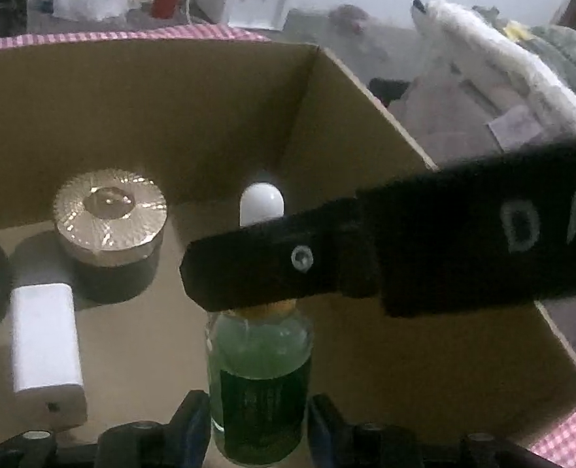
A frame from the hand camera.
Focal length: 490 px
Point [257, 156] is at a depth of 30.2 centimeters.
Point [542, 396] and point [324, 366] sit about 12.2 centimeters from each other.
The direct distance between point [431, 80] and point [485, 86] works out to 10.8 centimeters.
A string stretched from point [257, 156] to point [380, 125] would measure 9.7 centimeters.
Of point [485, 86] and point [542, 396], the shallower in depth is point [542, 396].
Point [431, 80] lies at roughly 70.5 centimeters from the camera.
